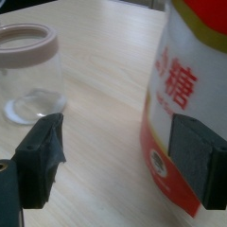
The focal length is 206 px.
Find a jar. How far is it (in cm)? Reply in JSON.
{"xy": [26, 71], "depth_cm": 19.9}
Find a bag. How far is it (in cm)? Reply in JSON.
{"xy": [223, 71], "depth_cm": 9.3}
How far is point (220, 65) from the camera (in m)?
0.093
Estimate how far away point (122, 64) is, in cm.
35.0
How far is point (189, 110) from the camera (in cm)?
9.5
